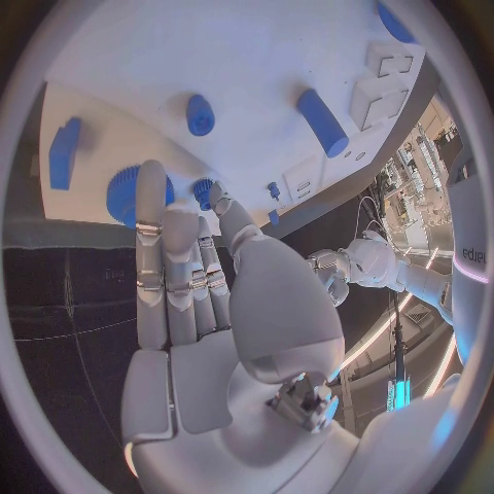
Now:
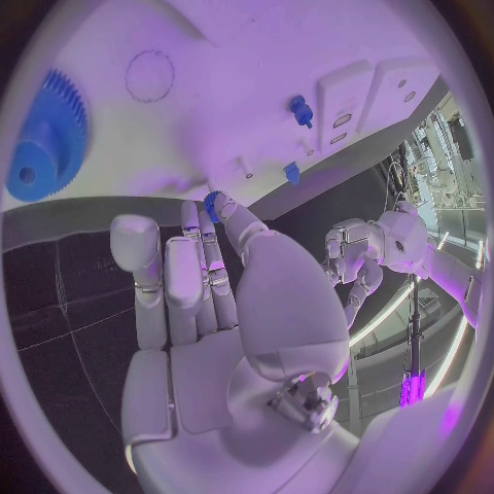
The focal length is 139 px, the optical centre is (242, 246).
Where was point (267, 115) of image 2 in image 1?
[254, 193]
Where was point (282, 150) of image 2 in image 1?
[265, 205]
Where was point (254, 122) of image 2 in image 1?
[247, 196]
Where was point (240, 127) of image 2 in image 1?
[239, 199]
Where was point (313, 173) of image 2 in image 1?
[292, 213]
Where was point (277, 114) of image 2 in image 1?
[260, 191]
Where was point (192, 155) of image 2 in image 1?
[213, 212]
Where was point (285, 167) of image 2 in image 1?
[269, 213]
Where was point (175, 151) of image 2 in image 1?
[204, 211]
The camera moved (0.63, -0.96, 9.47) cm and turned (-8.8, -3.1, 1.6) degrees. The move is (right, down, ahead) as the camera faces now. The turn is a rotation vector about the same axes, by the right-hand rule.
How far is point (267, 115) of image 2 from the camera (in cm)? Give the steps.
Same point in image 1: (254, 193)
Lens distortion: too large to triangulate
Estimated depth: about 9.2 cm
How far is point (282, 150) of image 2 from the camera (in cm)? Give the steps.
Same point in image 1: (265, 205)
Lens distortion: too large to triangulate
Estimated depth: about 14.8 cm
